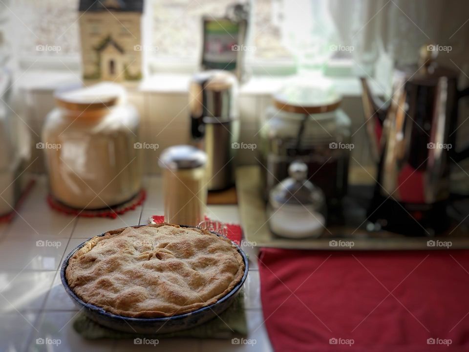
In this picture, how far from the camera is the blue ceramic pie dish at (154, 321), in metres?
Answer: It's about 1.050 m away.
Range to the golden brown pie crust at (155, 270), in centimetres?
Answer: It's roughly 106.7 cm from the lens.
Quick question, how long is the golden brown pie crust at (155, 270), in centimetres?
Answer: Estimated 24.2 cm.
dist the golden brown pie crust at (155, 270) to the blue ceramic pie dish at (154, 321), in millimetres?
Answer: About 68 mm apart.
